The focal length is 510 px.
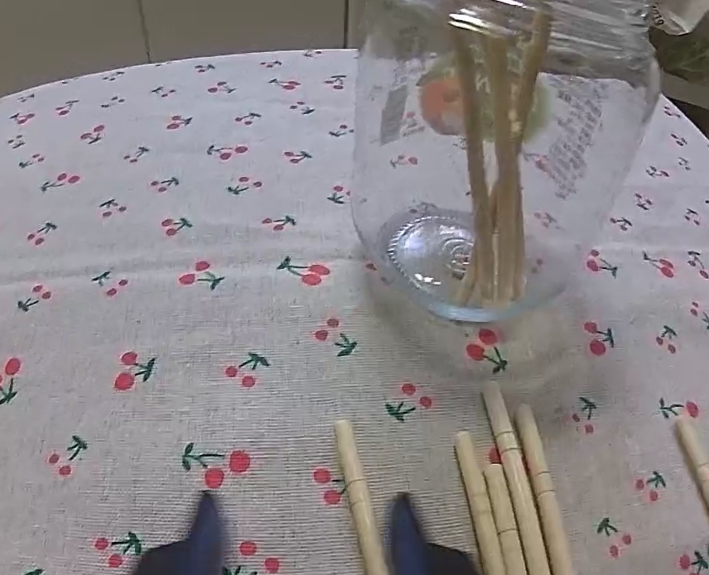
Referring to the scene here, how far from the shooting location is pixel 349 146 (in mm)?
240

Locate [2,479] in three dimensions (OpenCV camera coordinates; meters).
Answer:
(-0.102, 0.052, 0.115)

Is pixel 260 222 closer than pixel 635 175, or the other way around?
pixel 260 222

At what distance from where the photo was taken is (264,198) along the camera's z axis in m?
0.207

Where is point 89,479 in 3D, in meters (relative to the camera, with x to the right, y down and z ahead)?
(-0.073, 0.051, 0.120)

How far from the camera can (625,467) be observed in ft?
0.452

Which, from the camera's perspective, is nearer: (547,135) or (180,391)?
(547,135)

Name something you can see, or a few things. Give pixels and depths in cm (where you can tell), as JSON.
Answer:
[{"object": "clear glass jar", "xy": [504, 172]}, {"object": "cherry-print tablecloth", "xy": [106, 304], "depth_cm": 16.3}, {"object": "separate chopstick", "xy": [371, 544], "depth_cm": 11.7}]

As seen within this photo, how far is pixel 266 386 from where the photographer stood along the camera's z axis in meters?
0.147

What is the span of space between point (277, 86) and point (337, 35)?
711mm

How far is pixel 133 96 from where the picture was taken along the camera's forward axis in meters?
0.268

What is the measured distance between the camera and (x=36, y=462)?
120mm

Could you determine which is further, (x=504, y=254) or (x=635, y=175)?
(x=635, y=175)

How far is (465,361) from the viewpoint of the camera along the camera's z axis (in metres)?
0.160

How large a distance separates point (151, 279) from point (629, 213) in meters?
0.219

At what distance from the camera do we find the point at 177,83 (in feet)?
0.917

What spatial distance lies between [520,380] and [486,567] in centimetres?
6.3

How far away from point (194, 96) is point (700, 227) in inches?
11.29
